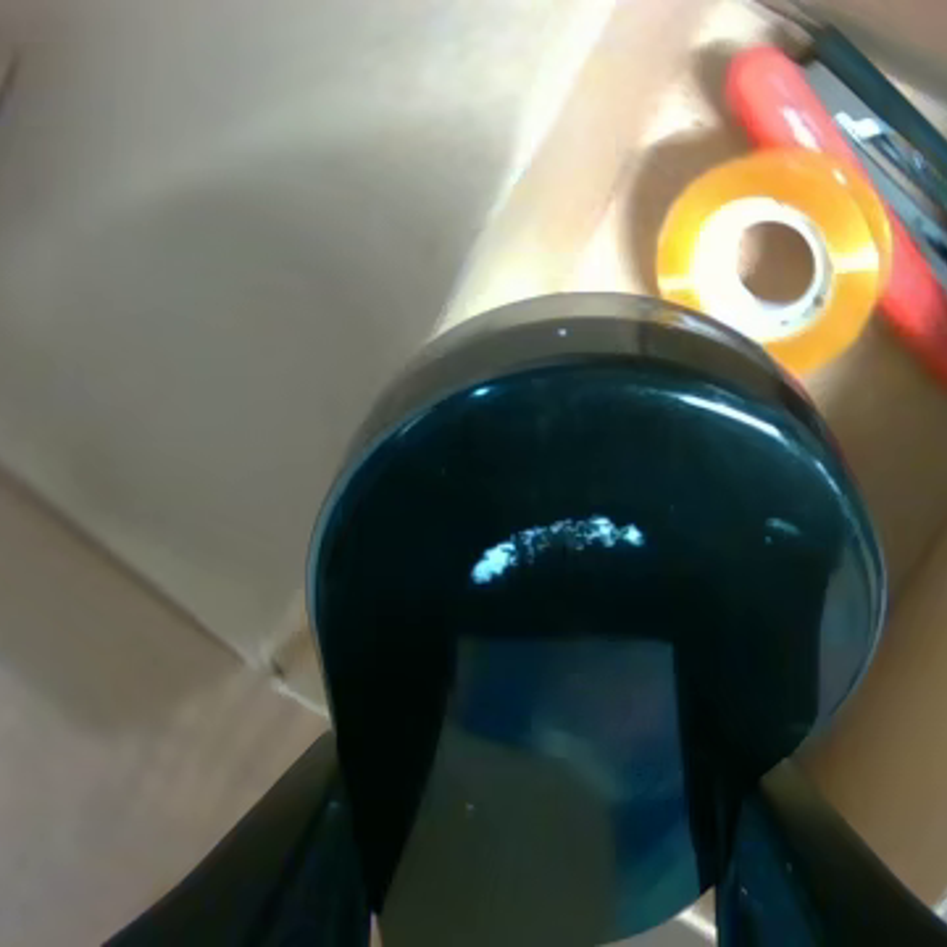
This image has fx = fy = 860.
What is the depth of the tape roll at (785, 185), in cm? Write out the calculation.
True size ≈ 5.4 cm
Edges: (685, 190), (876, 301)
Size in pixels = √((876 - 685)² + (301 - 190)²) = 221 px
Distance from the camera = focal length · true size / size in pixels = 860 · 5.4 / 221 = 21.0 cm
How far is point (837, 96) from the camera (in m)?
0.21
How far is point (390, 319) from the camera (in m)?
0.26
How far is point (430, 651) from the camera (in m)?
0.08
